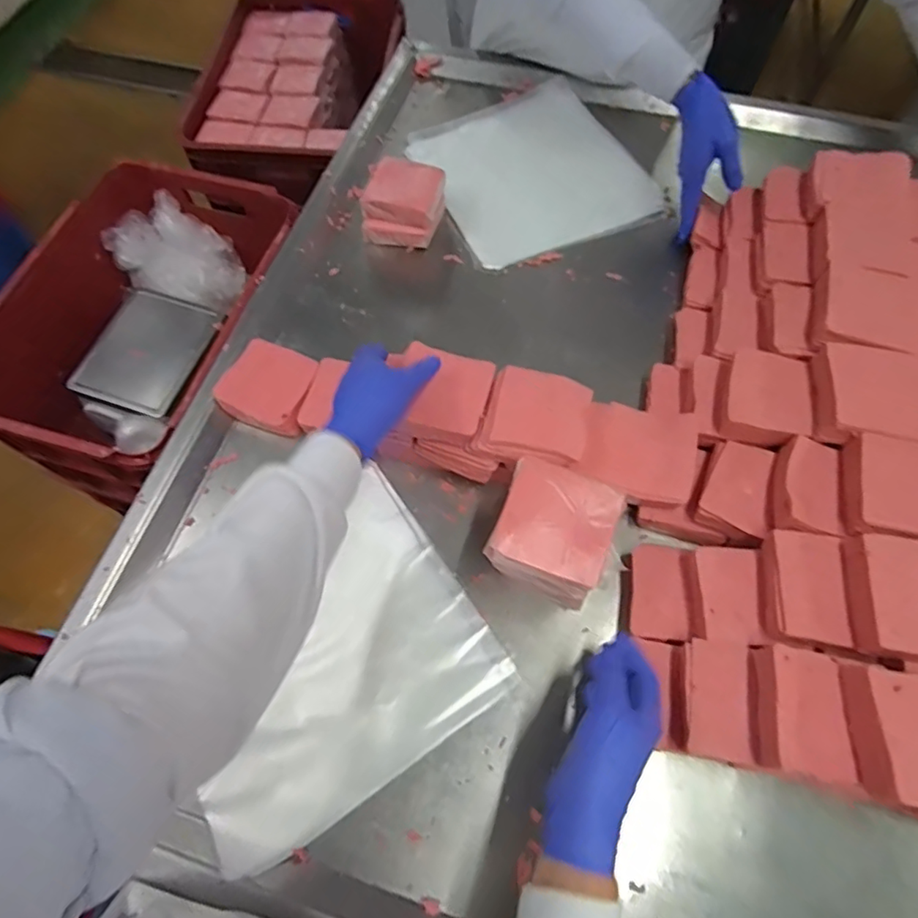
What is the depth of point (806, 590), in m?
0.462
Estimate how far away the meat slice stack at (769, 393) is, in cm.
55.9
